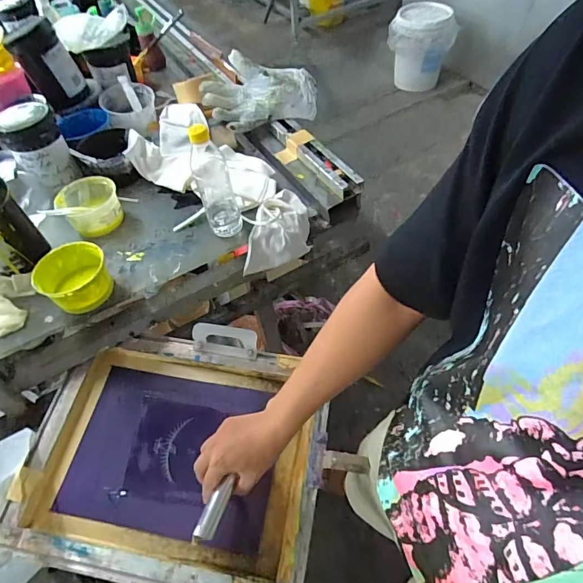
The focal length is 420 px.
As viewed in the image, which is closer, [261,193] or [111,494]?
[111,494]

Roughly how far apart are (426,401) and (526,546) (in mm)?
129

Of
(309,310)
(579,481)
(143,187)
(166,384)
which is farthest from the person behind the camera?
(309,310)

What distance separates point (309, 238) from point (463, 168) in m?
0.594

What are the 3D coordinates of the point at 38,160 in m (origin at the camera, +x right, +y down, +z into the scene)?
(-0.541, -0.280, 0.904)

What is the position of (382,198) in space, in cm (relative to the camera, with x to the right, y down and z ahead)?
(46.6, -47.6, 216.2)

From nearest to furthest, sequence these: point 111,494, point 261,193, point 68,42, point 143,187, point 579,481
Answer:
point 579,481, point 111,494, point 261,193, point 143,187, point 68,42

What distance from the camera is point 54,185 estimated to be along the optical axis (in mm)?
951

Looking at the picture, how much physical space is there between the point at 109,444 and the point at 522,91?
0.764 m

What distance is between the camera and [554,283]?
21.7cm

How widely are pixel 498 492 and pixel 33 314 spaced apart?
769mm

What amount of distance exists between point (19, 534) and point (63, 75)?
983 millimetres

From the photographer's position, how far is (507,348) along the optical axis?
0.826 ft

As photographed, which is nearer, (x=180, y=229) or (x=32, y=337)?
(x=32, y=337)

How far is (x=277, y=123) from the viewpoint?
3.298 feet

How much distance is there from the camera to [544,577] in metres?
0.257

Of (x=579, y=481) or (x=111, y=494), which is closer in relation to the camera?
(x=579, y=481)

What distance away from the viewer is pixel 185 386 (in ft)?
2.563

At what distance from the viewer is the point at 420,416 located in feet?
1.272

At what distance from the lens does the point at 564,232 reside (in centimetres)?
20.9

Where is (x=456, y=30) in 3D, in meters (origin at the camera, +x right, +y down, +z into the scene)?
(0.858, -1.358, 2.183)

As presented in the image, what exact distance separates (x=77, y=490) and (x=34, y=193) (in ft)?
2.087

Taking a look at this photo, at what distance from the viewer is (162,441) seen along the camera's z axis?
73.4 cm
